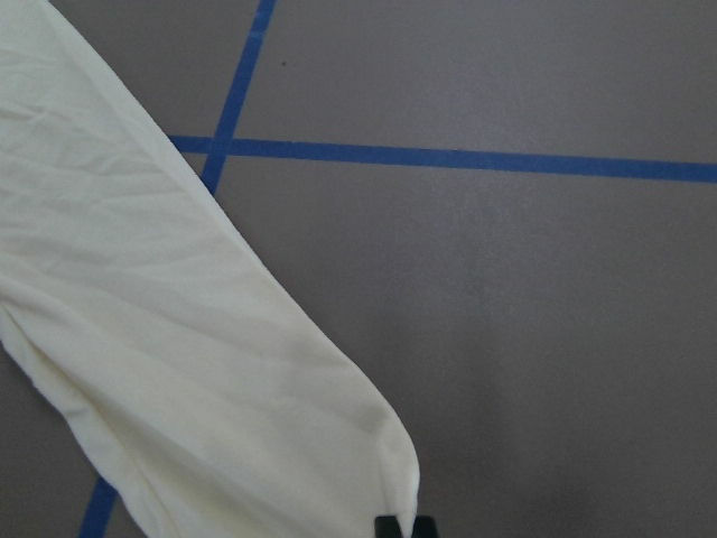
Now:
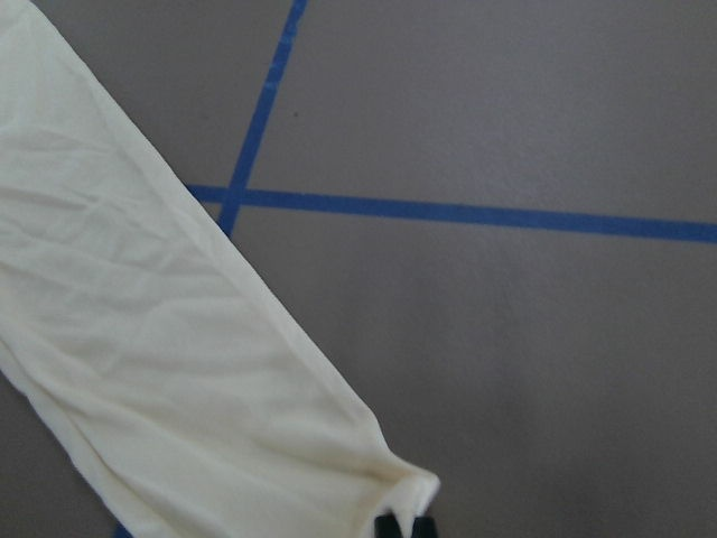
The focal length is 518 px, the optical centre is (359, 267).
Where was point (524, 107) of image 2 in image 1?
[521, 53]
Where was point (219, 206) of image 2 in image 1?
[203, 157]
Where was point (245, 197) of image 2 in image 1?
[232, 147]
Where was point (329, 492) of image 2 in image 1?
[332, 442]
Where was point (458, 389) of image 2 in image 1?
[463, 334]
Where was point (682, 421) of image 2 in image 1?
[695, 359]
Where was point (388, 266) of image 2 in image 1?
[385, 213]
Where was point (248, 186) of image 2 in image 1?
[235, 136]
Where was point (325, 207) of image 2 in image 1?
[317, 156]
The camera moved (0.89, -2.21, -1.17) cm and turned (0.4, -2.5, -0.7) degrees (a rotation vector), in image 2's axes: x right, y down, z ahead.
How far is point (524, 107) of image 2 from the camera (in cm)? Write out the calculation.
Same point in image 1: (521, 53)
Lens distortion: small
With the camera's turn undone = (521, 53) rotated by (-0.4, 2.5, 0.7) degrees = (548, 56)
Shift in y = 56 − 107 = -51 px
Pixels from centre = 56 − 267 = -211 px
Depth = (focal length × move down − pixels from centre × move ahead) ÷ shift = (518 × (-2.21) − (-211) × (-1.17)) ÷ (-51) = (-1144.78 − 246.87) ÷ (-51) = -1391.65 ÷ (-51) = 27.3 cm
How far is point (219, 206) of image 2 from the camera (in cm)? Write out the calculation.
Same point in image 1: (203, 157)
Lens distortion: small
With the camera's turn undone = (203, 157) rotated by (-0.4, 2.5, 0.7) degrees = (229, 160)
Shift in y = 160 − 206 = -46 px
Pixels from centre = 160 − 267 = -107 px
Depth = (focal length × move down − pixels from centre × move ahead) ÷ shift = (518 × (-2.21) − (-107) × (-1.17)) ÷ (-46) = (-1144.78 − 125.19) ÷ (-46) = -1269.97 ÷ (-46) = 27.6 cm
